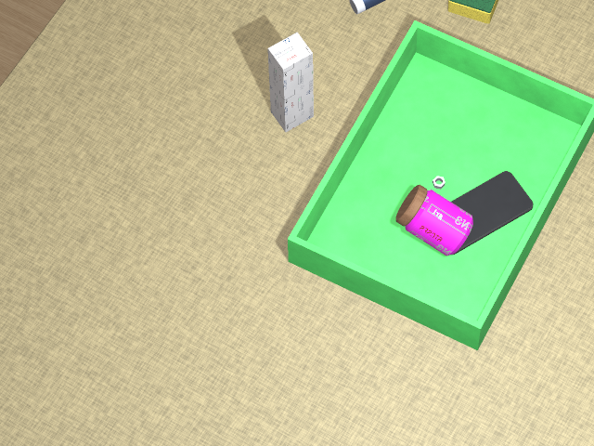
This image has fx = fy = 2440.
(1) Give me the direct distance from the box at (290, 82) to the spot at pixel (388, 93). Use m. A rough figure will do. Number only.
Solution: 0.2
(2) Check: the phone at (493, 205) nearer than 1.6 m to camera? Answer yes or no.
Solution: No
(3) Depth reading at the box at (290, 82) in m? A rough figure will do. Number only.
Solution: 3.5
(4) depth of the jar at (434, 220)
Use m. A rough figure will do. Number only.
Solution: 3.4
(5) Tell me how far into the scene the spot at pixel (506, 232) sits, measured from the camera. Use m. A rough figure will do. Number only.
Solution: 3.5
